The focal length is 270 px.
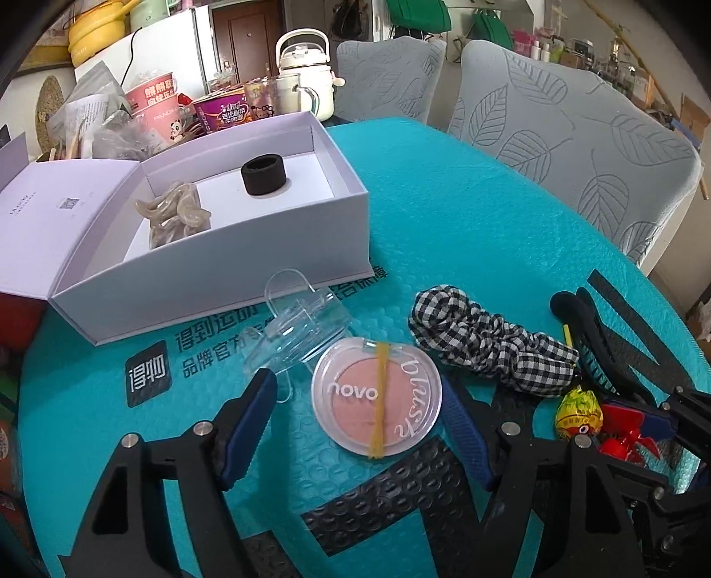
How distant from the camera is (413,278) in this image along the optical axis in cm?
16.5

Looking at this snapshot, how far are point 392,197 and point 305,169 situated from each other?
0.10 m

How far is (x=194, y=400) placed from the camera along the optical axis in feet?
0.39

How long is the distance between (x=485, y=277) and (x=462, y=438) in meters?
0.12

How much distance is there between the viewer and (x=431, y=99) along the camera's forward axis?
18.88 inches

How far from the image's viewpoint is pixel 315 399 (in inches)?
4.25

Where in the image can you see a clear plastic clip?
[302,329]

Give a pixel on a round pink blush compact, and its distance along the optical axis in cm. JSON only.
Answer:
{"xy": [378, 400], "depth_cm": 10.7}

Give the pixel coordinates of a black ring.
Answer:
(262,176)

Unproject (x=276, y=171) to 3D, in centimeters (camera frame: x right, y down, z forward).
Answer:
(-7.1, -11.7, 22.0)

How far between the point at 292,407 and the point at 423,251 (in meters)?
0.13

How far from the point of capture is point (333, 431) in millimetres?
102

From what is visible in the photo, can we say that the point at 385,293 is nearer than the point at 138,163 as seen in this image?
Yes

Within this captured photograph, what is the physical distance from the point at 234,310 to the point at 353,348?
82 mm

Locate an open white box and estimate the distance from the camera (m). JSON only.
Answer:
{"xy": [213, 276], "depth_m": 0.133}

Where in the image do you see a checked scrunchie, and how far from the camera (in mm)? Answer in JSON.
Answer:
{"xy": [485, 351], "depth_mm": 110}

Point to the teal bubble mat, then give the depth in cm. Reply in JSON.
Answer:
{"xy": [445, 214], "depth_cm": 20.7}

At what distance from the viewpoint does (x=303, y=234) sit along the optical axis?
0.428 ft

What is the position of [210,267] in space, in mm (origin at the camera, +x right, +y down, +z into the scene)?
(-75, -17, 128)

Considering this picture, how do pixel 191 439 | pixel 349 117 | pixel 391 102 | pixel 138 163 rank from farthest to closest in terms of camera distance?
pixel 349 117
pixel 391 102
pixel 138 163
pixel 191 439

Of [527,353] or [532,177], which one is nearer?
[527,353]

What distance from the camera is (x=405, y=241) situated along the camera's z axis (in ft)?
0.61

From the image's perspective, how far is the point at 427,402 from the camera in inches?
4.17
